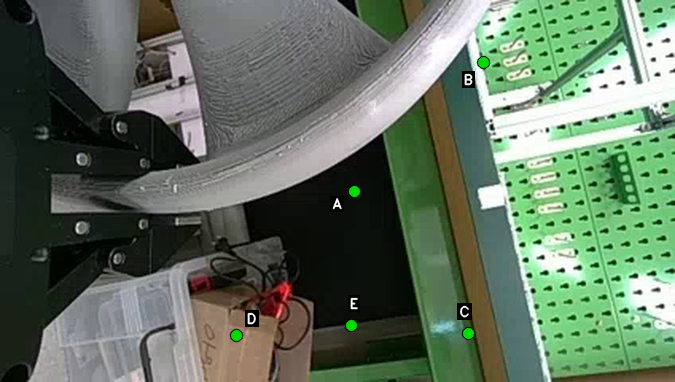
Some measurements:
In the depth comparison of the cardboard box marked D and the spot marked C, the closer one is the spot marked C.
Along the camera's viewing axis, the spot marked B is 115.3 cm out.
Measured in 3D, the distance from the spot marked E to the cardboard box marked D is 65.9 cm.
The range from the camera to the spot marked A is 126.4 cm.
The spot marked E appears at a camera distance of 124.7 cm.
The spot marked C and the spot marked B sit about 100.7 cm from each other.
